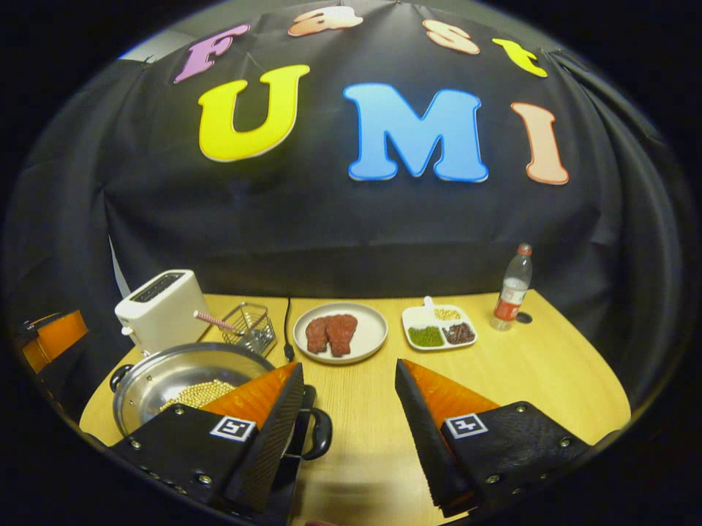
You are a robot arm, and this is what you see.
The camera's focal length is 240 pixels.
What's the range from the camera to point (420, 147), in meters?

Around 0.474 m.

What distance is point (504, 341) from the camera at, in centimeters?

That's 41.7 cm.

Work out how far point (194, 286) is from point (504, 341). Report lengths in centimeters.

They're about 71.1 cm apart.

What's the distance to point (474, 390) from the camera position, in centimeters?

It's 31.2 cm away.

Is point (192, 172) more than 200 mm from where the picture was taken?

Yes.

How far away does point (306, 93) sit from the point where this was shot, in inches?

I'd say 16.6 in.

